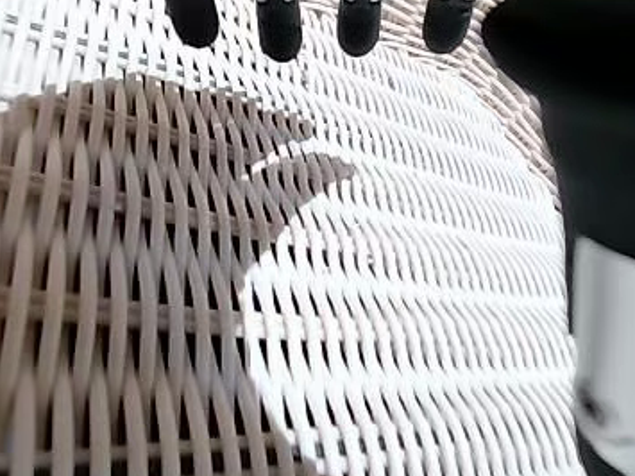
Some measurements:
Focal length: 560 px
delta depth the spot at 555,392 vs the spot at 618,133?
~13.5 cm
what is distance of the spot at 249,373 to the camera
~12.2 cm
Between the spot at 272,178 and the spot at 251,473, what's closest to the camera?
The spot at 251,473
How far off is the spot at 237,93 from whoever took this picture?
~18.1 cm
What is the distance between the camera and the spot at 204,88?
~17.3 cm
